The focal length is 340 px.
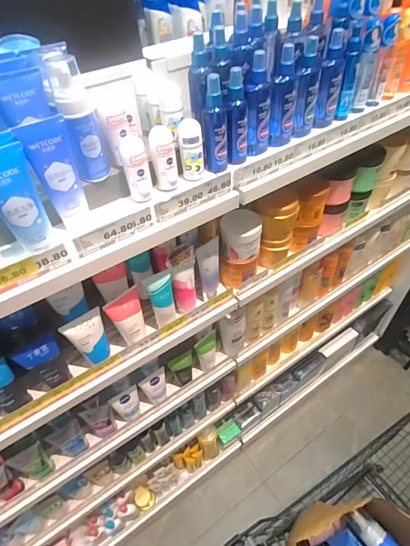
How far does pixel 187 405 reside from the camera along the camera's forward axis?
1.17m

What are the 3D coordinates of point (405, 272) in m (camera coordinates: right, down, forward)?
(0.957, -0.001, 1.622)

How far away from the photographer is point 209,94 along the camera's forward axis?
0.57 m

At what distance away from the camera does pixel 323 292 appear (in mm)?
1241

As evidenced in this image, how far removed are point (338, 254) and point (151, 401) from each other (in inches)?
29.62

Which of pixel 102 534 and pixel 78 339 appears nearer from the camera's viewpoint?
pixel 78 339

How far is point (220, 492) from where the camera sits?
1.68m

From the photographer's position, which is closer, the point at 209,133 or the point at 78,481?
the point at 209,133

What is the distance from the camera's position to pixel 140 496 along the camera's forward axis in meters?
1.44

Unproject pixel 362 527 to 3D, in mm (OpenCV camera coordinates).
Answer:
(339, 547, 731)

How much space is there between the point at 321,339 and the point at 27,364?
4.276 feet

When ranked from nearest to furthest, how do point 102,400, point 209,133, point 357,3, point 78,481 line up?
point 209,133 → point 357,3 → point 102,400 → point 78,481

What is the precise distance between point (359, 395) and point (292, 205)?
1.72m

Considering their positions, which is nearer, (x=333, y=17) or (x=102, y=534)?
(x=333, y=17)

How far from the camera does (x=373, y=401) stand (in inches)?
81.62

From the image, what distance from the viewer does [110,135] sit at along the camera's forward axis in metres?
0.55

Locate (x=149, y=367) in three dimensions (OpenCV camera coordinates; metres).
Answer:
(-0.161, 0.274, 0.984)

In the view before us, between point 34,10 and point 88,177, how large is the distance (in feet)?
0.98

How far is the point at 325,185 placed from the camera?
81.5 centimetres

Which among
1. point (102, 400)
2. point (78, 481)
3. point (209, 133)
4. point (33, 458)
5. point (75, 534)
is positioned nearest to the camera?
point (209, 133)

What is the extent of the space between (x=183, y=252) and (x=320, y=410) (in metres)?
1.61

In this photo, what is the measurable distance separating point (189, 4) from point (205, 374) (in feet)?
3.23

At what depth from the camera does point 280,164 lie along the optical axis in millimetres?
650
